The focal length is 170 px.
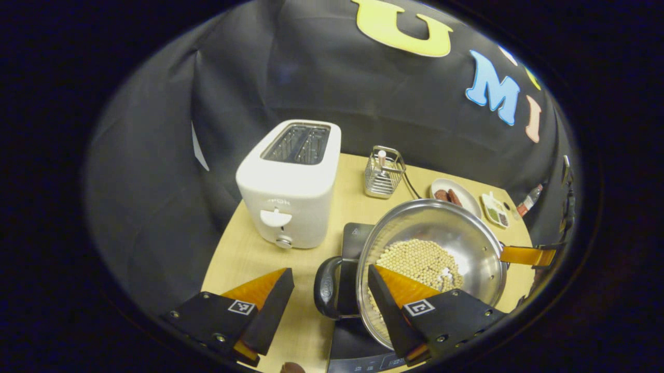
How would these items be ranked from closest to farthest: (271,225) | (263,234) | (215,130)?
(271,225) < (263,234) < (215,130)

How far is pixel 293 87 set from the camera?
15.40 inches

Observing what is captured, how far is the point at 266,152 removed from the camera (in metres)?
0.220

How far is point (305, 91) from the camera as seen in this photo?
40.3cm

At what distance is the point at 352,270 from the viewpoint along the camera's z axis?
20.8 centimetres

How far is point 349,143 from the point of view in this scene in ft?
1.718

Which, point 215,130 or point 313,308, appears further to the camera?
point 215,130

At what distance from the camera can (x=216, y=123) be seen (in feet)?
1.517

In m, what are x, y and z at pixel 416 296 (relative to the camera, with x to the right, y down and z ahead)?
(0.057, 0.081, 0.077)

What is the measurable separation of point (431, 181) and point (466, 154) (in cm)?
23.2

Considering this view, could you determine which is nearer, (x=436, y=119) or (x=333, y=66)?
(x=333, y=66)

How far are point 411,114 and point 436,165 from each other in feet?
0.849

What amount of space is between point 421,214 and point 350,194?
20.4 cm

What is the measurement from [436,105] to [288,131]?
465 mm

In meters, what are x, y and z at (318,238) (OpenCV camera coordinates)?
(-0.021, 0.089, 0.259)

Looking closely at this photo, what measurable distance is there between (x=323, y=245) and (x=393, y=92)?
49.3 centimetres

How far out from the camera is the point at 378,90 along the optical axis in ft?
1.264

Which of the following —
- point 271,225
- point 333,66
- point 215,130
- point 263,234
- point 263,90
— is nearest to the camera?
point 271,225

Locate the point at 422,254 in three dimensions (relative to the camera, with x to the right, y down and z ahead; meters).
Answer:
(0.152, 0.122, 0.228)

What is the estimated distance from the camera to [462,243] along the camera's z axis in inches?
8.78

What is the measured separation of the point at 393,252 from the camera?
227mm

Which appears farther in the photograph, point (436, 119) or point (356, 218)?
point (436, 119)

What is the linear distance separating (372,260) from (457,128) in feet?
1.901
